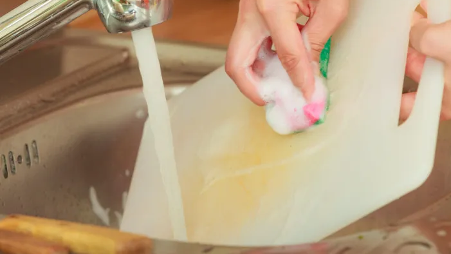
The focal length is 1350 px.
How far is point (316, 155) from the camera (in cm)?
113.1
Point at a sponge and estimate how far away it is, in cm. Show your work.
Pixel: (289, 95)
Edge pixels: (268, 39), (305, 129)
Span in pixels = √((305 - 268)² + (129 - 39)²) = 97 px
True span ≈ 8.2 cm
Depth = focal length × true span / span in pixels = 1350 × 8.2 / 97 = 114.1 cm
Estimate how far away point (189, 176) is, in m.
1.183
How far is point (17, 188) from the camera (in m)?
1.237
